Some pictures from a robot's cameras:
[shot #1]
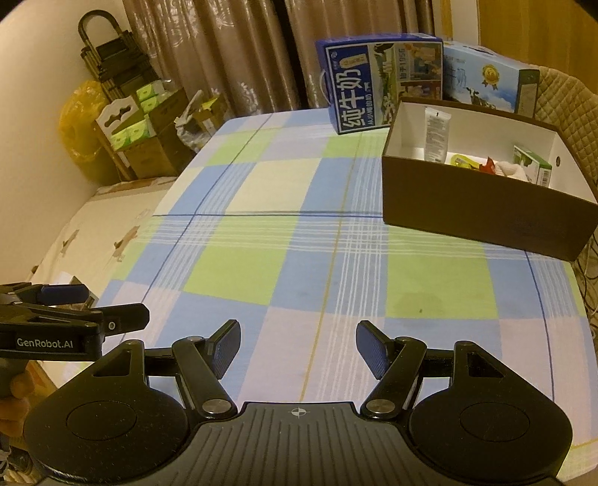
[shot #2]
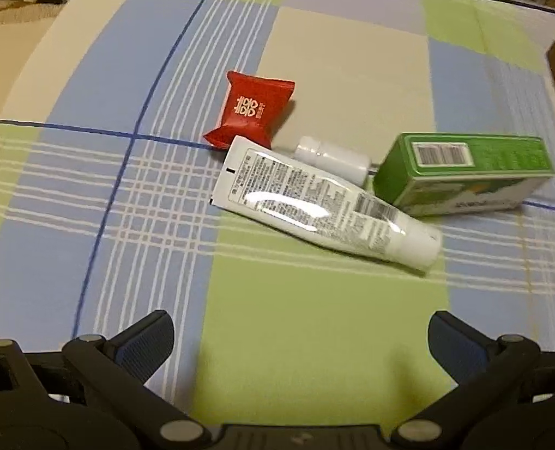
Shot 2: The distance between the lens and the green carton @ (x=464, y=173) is 217 millimeters.
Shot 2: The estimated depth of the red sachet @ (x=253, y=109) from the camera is 256 millimeters.
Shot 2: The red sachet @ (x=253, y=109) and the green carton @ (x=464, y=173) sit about 138 millimeters from each other.
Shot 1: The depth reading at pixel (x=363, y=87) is 523 millimeters.
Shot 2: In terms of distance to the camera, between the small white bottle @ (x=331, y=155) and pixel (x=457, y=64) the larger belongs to pixel (x=457, y=64).
